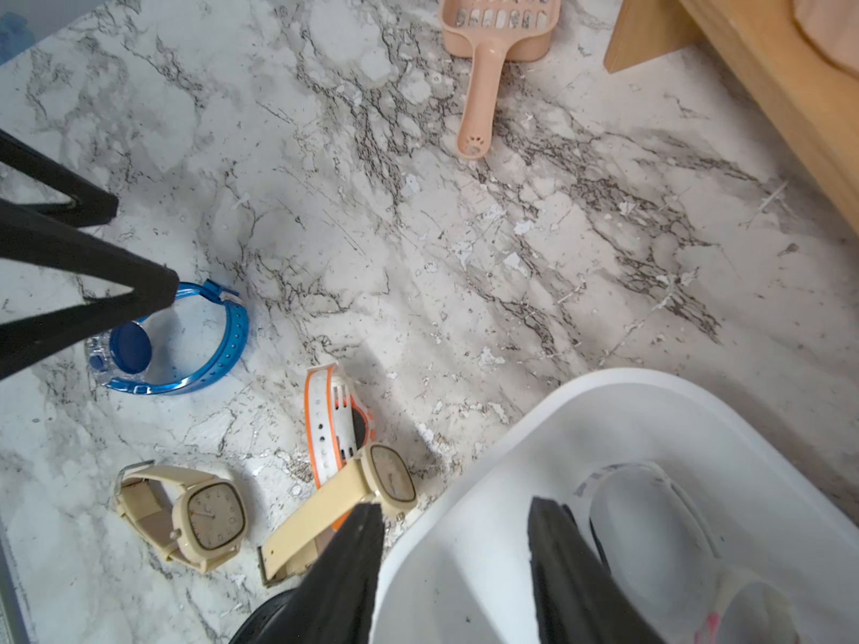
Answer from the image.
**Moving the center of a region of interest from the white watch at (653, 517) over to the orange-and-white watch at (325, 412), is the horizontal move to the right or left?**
Left.

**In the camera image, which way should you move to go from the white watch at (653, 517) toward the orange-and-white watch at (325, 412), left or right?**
Left.

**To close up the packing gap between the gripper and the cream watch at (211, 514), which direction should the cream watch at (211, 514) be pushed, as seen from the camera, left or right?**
Right.

